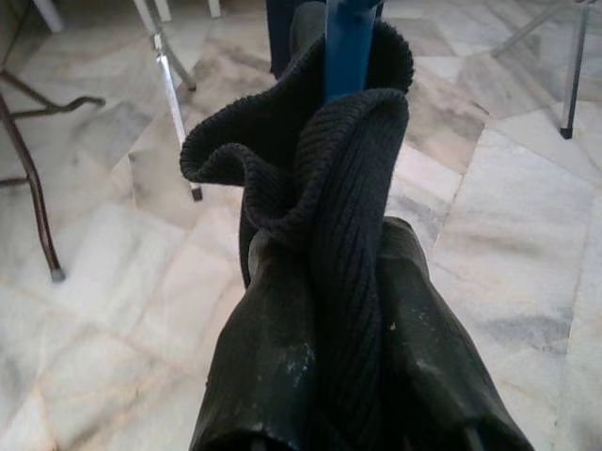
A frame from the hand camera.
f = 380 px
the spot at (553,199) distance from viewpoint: 38 in
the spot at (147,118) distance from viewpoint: 44 in
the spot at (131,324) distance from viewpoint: 31 in
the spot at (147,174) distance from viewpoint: 39 in
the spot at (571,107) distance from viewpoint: 42 in
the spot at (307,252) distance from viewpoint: 3 in
